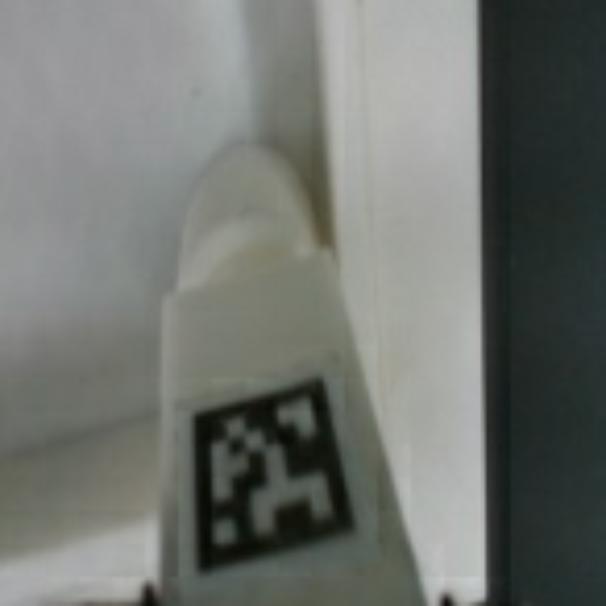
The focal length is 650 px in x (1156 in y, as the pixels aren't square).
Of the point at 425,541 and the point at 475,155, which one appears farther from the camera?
the point at 425,541

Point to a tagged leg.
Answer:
[280, 429]

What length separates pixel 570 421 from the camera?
180 mm

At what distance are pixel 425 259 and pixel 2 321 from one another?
0.102 metres

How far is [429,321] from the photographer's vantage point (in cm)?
13.7

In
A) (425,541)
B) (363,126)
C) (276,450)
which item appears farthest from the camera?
(425,541)

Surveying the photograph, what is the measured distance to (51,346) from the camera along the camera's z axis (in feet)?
0.524

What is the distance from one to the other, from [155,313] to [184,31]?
40 millimetres

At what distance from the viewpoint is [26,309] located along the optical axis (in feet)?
0.515

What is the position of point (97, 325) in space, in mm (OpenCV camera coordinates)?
(-51, 3, 160)

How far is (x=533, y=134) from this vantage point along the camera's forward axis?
0.525 feet

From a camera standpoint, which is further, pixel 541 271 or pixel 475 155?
pixel 541 271

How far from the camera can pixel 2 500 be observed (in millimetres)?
157

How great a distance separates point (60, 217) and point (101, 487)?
38mm

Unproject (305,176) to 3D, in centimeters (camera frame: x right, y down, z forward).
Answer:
(0.0, -1.7, 15.5)

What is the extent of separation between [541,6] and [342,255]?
0.197 feet

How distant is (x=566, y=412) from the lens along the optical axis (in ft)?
0.589

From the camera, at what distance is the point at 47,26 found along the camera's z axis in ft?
0.465
